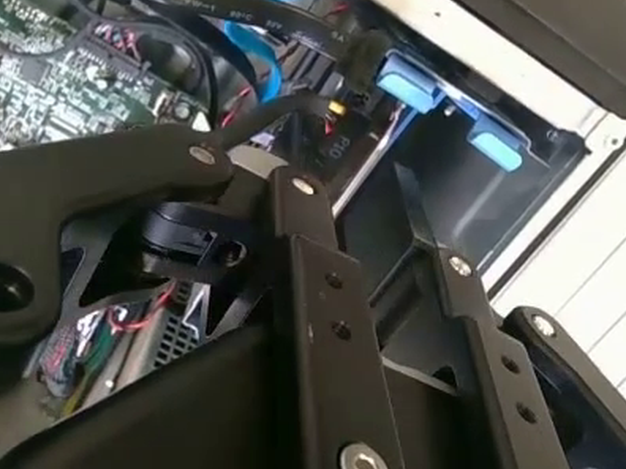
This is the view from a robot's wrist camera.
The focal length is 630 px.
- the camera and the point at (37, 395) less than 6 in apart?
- yes
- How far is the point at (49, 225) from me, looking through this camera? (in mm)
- 81 mm or so.
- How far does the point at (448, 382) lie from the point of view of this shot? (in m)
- Roughly 0.101 m from the viewpoint.
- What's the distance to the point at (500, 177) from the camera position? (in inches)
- About 8.4 in from the camera.
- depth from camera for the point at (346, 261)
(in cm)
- I'd estimate 10.2 cm.
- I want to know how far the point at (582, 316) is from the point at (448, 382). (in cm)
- I'd say 33.9 cm.
